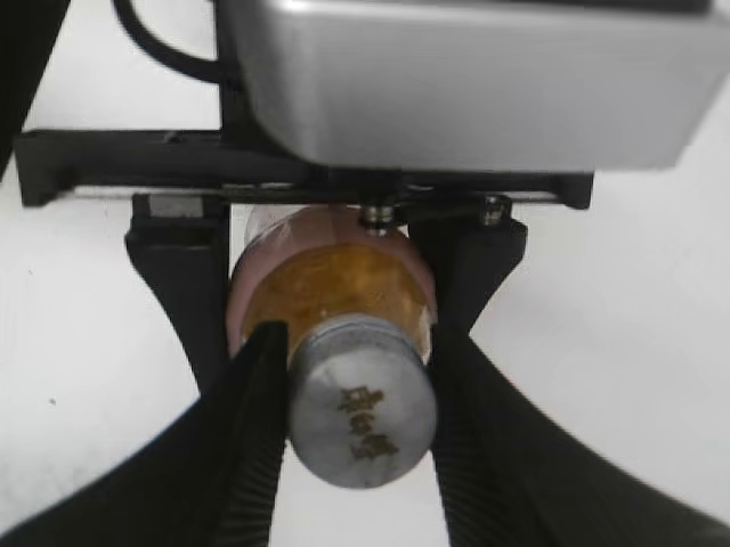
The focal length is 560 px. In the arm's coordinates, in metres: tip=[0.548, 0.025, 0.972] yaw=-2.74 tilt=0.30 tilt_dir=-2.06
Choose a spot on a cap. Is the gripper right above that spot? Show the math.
Cap: pixel (362, 416)
Where the gripper would land: (362, 369)
Error right in the picture ~ -0.006 m
Error up in the picture ~ 0.001 m
Picture right, in the arm's axes = (cos(yaw), sin(yaw)) = (cos(-2.74), sin(-2.74)) = (-0.920, -0.391)
Picture up, in the arm's axes = (-sin(yaw), cos(yaw)) = (0.391, -0.920)
Move = error right * picture right + error up * picture up = -0.006 * (-0.920, -0.391) + 0.001 * (0.391, -0.920) = (0.006, 0.001) m
Target = tip + move = (0.548, 0.025) + (0.006, 0.001) = (0.554, 0.026) m
Distance to move = sqrt(0.006**2 + 0.001**2) = 0.006 m
Lined up (within 0.02 m)? 0.006 < 0.02, so yes
